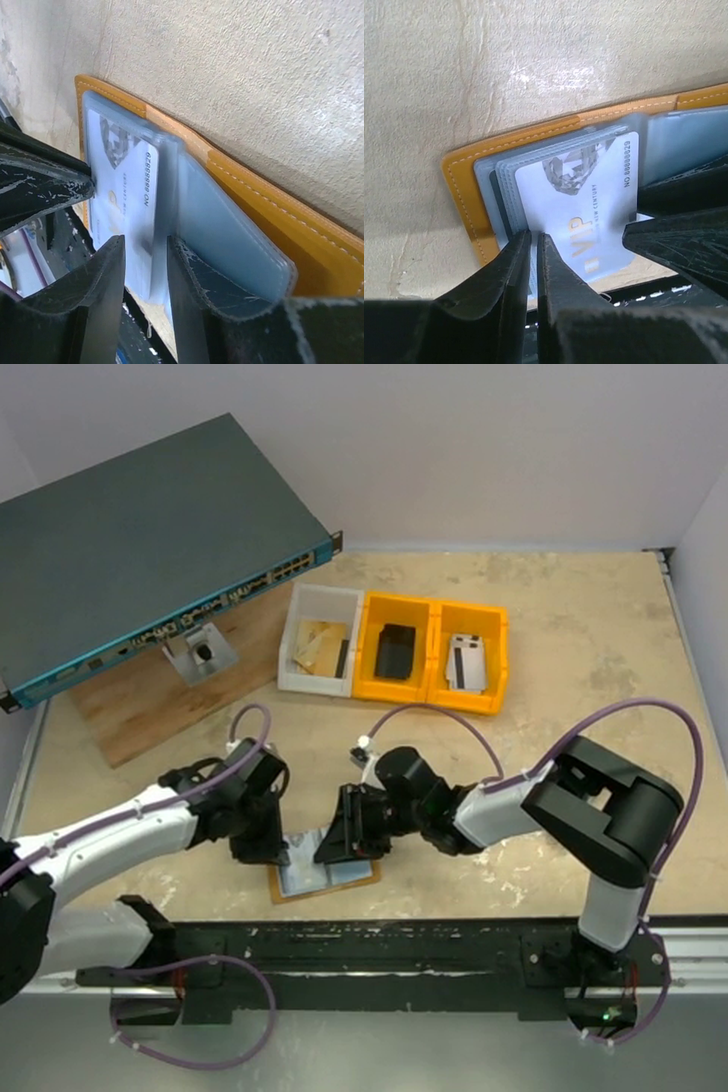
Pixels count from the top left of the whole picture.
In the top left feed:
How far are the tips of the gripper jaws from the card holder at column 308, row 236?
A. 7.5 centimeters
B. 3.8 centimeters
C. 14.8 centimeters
A.
